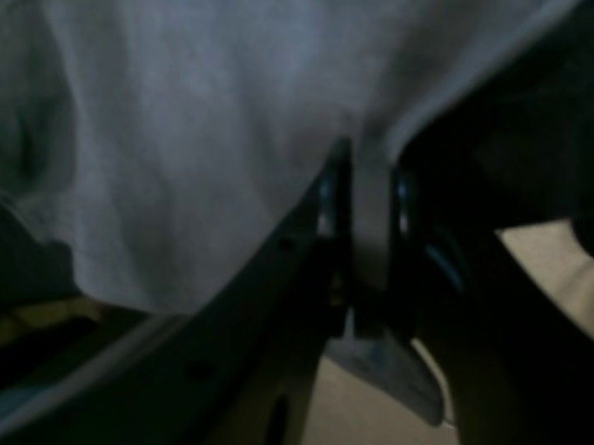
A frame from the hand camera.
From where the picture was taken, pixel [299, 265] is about 8 cm away.
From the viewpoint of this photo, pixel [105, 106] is 14 cm away.
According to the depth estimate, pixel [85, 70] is 13 cm from the camera.
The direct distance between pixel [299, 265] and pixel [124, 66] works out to 8 cm.
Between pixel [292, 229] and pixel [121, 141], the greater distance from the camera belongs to pixel [121, 141].
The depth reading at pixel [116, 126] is 14 cm.
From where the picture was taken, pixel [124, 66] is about 13 cm away.
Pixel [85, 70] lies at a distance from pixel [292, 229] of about 8 cm.
